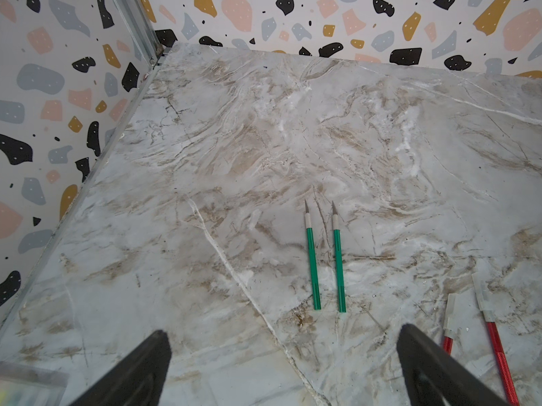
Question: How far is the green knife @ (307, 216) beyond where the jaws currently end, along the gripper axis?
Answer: I'd say 21.0 cm.

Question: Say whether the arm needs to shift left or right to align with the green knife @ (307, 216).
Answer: Right, that's it.

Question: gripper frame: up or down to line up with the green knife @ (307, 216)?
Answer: Move down.

